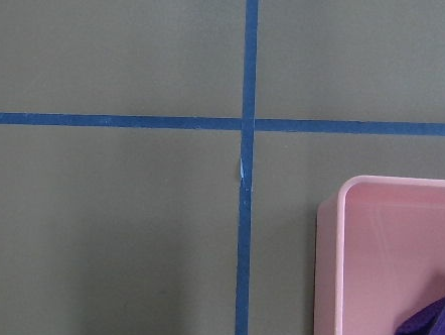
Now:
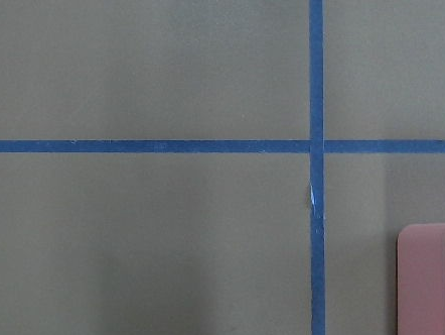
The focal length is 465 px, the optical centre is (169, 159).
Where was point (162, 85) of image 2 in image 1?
[109, 64]
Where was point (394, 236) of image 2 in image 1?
[314, 208]
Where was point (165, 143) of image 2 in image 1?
[110, 118]
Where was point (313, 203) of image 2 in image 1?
[242, 176]
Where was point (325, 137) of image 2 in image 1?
[256, 116]
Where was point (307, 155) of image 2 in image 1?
[239, 132]
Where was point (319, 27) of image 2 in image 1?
[254, 17]
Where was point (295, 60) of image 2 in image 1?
[231, 45]
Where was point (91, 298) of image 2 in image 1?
[34, 259]
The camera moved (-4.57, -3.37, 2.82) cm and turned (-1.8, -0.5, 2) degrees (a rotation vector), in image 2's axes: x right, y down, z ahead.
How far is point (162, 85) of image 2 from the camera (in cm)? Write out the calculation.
Same point in image 1: (109, 64)
Lens distortion: small
Corrected for the turn = (109, 64) rotated by (1.8, 0.5, -2) degrees = (109, 51)
Disparity in x = 109 - 162 = -53 px
Pixels from centre = 109 - 169 = -60 px
Depth = (focal length * move right - pixels from centre * move ahead) / disparity = (465 * (-4.57) - (-60) * 2.82) / (-53) = (-2125.05 - (-169.2)) / (-53) = -1955.85 / (-53) = 36.9 cm
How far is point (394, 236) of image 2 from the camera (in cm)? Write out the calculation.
Same point in image 1: (314, 208)
Lens distortion: small
Corrected for the turn = (314, 208) rotated by (1.8, 0.5, -2) degrees = (319, 188)
Disparity in x = 319 - 394 = -75 px
Pixels from centre = 319 - 169 = 150 px
Depth = (focal length * move right - pixels from centre * move ahead) / disparity = (465 * (-4.57) - 150 * 2.82) / (-75) = (-2125.05 - 423) / (-75) = -2548.05 / (-75) = 34.0 cm
